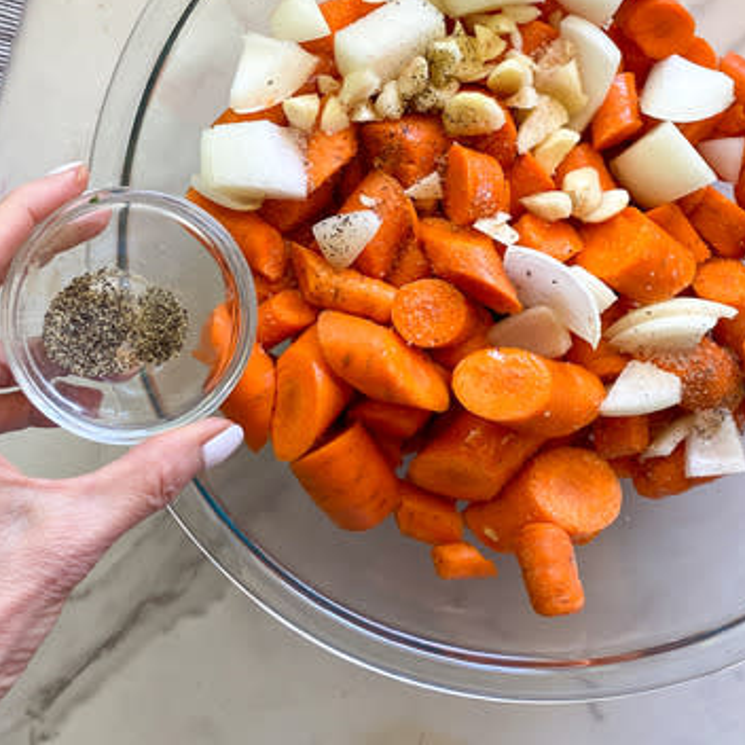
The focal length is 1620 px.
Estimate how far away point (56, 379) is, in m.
0.45
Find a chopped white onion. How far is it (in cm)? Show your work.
Pixel: (388, 37)
Opposite edges: (314, 58), (441, 11)
Apparent span = √((441 - 314)² + (58 - 11)²) = 135 px
Real span ≈ 3.7 cm
Depth = focal length × real span / apparent span = 1620 × 3.7 / 135 = 44.4 cm
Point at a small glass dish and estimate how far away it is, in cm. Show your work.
Pixel: (147, 263)
Opposite edges: (94, 441), (161, 193)
Apparent span = √((161 - 94)² + (441 - 193)²) = 257 px
Real span ≈ 7.2 cm
Depth = focal length × real span / apparent span = 1620 × 7.2 / 257 = 45.4 cm
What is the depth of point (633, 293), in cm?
44.2
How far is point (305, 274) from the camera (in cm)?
44.2
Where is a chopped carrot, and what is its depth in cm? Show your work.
Pixel: (551, 498)
Opposite edges: (466, 523), (619, 479)
Apparent span = √((619 - 466)² + (523 - 479)²) = 159 px
Real span ≈ 4.3 cm
Depth = focal length × real span / apparent span = 1620 × 4.3 / 159 = 43.8 cm
